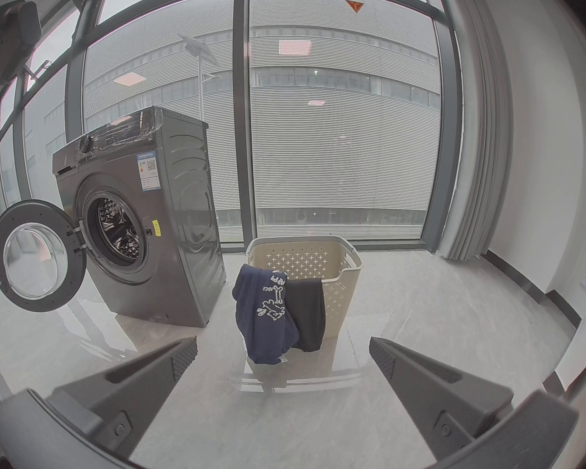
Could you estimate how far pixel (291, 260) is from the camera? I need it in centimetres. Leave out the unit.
78.5
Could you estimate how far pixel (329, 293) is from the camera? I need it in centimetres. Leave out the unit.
57.7
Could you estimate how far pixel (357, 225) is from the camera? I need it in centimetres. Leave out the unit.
142.7
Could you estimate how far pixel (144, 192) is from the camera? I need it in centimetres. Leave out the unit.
44.5
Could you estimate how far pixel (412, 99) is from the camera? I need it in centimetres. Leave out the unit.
105.4
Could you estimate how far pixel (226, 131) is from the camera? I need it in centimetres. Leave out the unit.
105.1
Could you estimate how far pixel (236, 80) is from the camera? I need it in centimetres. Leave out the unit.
83.7
